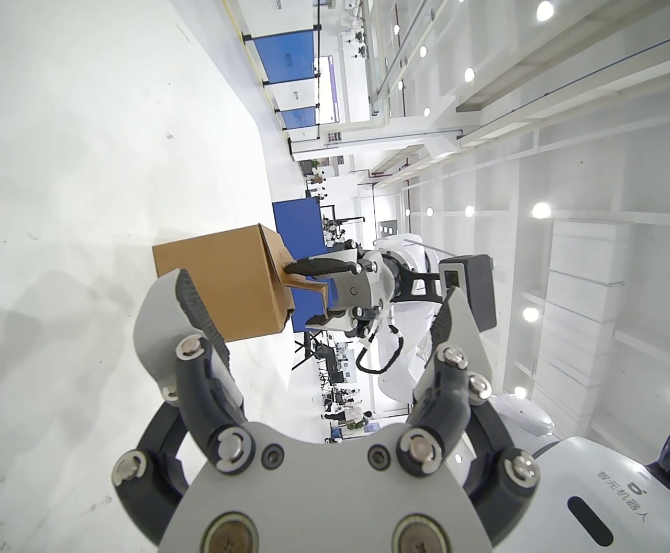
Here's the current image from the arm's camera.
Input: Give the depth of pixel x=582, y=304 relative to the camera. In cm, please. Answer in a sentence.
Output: Pixel x=582, y=304 appears at a camera distance of 424.5 cm.
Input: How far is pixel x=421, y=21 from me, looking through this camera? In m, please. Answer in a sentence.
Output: Relative to the camera, pixel x=421, y=21 sits at a depth of 4.483 m.
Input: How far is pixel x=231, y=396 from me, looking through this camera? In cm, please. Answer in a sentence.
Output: Pixel x=231, y=396 sits 7.6 cm from the camera.
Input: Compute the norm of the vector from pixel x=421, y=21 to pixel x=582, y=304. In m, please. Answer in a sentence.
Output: Pixel x=421, y=21 and pixel x=582, y=304 are 6.137 m apart.
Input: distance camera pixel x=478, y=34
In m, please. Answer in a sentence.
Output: Pixel x=478, y=34 is at a depth of 3.984 m.
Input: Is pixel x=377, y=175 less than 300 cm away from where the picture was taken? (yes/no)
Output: no
